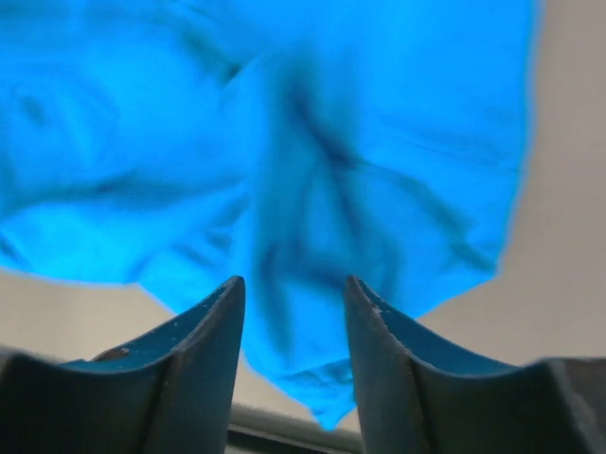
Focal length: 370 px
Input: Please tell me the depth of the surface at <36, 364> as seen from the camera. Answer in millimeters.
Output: 37 mm
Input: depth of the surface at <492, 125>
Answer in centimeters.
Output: 19.9 cm
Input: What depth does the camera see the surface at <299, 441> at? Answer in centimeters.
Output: 28.4 cm
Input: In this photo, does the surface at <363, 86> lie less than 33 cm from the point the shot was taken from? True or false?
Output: true
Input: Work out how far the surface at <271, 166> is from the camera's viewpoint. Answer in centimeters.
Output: 21.0 cm
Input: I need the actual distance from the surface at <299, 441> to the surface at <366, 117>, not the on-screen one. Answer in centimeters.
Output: 24.2 cm
